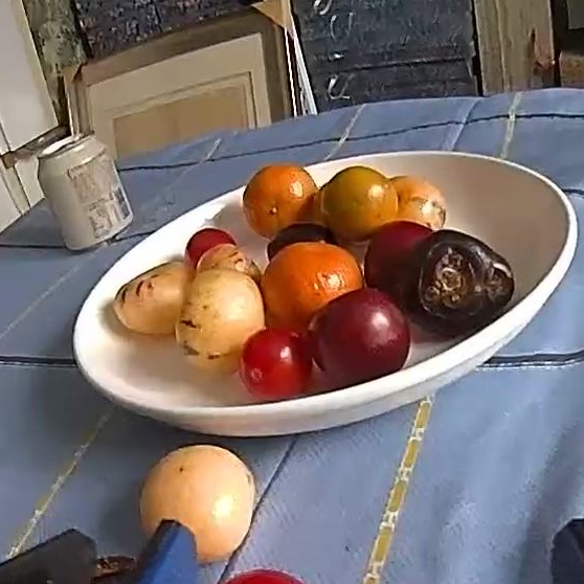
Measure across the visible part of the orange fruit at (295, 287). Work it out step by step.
Real size ≈ 4.4 cm
Opposite edges: (266, 310), (345, 250)
Apparent size = sqrt((345 - 266)^2 + (310 - 250)^2) = 99 px
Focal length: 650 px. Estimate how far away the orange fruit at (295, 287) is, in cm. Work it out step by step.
Depth = focal length * real size / apparent size = 650 * 4.4 / 99 = 28.9 cm
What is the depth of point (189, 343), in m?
0.270
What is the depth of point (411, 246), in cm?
28.3
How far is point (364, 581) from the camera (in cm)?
20.0
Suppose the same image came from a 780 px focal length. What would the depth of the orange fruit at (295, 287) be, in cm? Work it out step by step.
Depth = focal length * real size / apparent size = 780 * 4.4 / 99 = 34.7 cm
